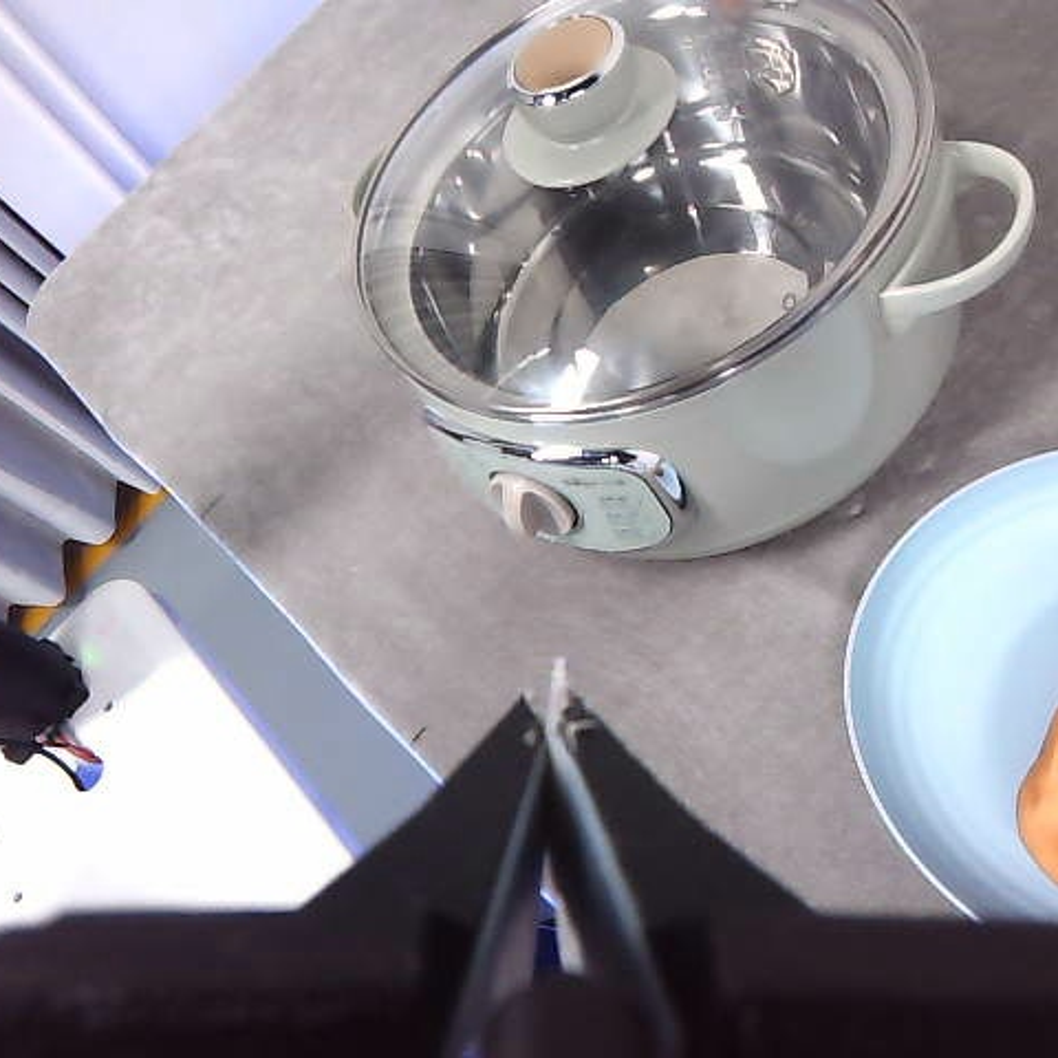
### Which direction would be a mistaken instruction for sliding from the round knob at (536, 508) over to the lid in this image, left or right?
left

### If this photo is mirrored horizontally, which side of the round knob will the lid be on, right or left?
left

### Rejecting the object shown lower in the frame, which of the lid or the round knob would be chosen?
the lid

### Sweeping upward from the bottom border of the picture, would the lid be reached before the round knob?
no

